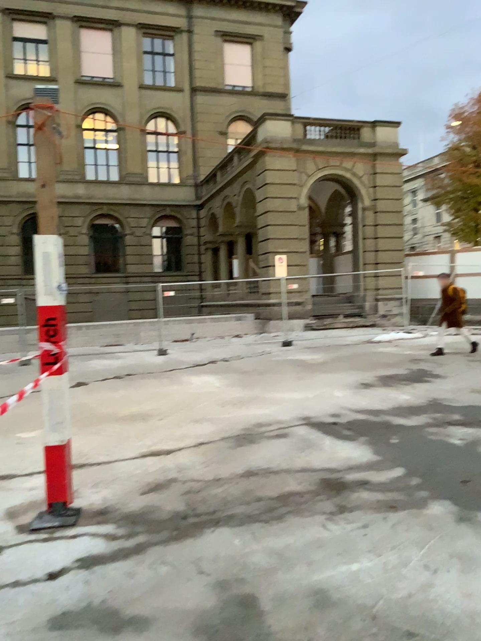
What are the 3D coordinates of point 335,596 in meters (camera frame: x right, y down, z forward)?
(0.46, 1.36, 2.56)

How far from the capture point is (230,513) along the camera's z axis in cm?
363

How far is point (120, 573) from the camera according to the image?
114 inches

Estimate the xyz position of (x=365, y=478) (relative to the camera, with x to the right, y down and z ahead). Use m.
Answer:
(0.97, 1.27, 4.11)

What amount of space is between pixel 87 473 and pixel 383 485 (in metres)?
2.49

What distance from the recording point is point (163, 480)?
4.37 metres

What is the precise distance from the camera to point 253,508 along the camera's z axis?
369 cm

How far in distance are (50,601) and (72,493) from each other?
1551 millimetres

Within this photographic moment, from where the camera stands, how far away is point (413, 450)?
4.64 m

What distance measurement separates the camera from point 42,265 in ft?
12.3

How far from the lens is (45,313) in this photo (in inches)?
150

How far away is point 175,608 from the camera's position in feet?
8.36

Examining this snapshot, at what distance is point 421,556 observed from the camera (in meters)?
2.88

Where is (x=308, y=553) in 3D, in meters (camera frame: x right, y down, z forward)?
(0.39, 1.35, 2.99)
